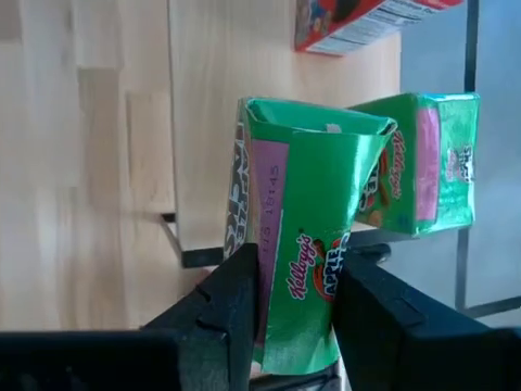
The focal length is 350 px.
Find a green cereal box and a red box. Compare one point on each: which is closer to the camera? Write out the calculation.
Green cereal box: pixel (418, 197), depth ≈ 17.0 cm
Red box: pixel (340, 25), depth ≈ 21.3 cm
Comparison: 17.0 < 21.3
Closer to the camera: green cereal box
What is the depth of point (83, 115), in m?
0.351
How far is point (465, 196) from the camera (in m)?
0.178
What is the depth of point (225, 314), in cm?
6.4
